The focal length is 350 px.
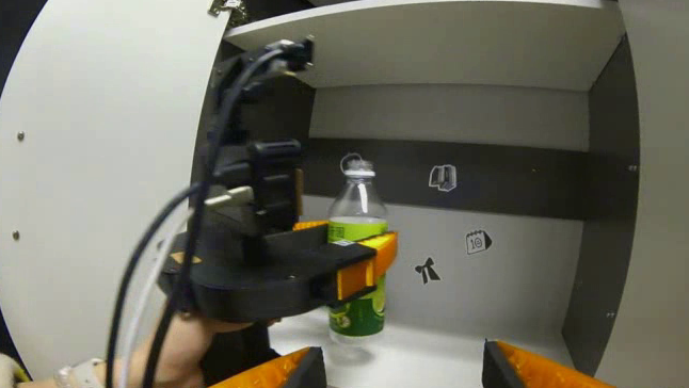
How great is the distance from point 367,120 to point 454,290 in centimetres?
33.0

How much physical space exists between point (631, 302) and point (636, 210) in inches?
3.53

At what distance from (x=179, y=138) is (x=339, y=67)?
26.3 cm

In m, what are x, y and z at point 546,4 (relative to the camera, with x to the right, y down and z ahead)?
(0.181, -0.207, 0.233)

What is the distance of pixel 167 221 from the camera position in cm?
36.3

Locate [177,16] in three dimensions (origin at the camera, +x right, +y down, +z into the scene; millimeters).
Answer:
(-212, -239, 324)

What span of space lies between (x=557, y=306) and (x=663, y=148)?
35.2 cm

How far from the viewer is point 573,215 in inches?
15.62

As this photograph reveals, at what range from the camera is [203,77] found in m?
0.383

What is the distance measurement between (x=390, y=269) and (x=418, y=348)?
0.156 meters

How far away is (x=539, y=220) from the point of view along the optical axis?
0.418 m

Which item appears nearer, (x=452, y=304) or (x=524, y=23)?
(x=524, y=23)

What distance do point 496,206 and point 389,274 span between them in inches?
7.91

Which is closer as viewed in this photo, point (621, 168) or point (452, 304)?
point (621, 168)

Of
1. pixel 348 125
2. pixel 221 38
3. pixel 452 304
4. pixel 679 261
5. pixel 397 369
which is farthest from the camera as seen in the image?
pixel 348 125

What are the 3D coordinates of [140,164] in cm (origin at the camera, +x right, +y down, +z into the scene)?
(-22.7, -3.6, 32.7)

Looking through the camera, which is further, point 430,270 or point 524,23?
point 430,270

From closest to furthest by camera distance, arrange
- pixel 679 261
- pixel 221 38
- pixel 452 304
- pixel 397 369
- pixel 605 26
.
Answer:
1. pixel 679 261
2. pixel 605 26
3. pixel 397 369
4. pixel 221 38
5. pixel 452 304

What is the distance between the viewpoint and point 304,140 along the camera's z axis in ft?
1.921

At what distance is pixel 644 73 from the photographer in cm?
16.3

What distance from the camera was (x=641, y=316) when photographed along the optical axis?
0.479 ft

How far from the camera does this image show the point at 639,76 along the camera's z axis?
0.175 metres

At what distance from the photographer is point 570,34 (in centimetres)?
26.7
